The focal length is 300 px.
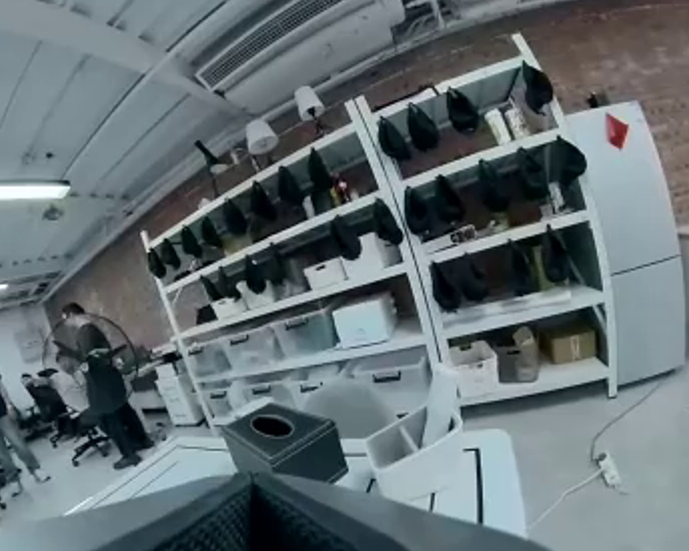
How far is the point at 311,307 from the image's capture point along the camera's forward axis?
7.810 feet

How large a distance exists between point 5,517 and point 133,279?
11.279 ft

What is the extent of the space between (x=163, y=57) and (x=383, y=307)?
91.66 inches

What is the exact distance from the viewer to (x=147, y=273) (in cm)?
349.7

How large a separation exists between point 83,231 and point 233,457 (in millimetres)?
4883

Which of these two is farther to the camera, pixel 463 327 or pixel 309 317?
pixel 309 317

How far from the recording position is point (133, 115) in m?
2.151

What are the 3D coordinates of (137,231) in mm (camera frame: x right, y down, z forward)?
(-2704, -694, 3449)

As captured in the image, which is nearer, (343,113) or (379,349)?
(379,349)

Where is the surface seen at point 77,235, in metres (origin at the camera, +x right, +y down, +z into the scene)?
(-3.969, -0.798, 3.496)

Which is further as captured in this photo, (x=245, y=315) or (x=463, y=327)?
(x=245, y=315)

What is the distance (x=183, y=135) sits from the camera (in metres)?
2.838

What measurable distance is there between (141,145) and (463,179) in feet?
9.659

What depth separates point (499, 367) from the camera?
6.166 ft

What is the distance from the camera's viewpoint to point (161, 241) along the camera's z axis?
237.9 centimetres

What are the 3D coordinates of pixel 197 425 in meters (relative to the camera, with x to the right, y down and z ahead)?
(-1.616, 1.705, 2.869)

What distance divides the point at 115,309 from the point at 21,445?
245.8cm

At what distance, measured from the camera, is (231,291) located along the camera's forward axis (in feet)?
7.157

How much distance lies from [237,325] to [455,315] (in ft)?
5.899

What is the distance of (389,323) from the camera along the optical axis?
6.830 feet

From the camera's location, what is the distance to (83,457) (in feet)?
7.726
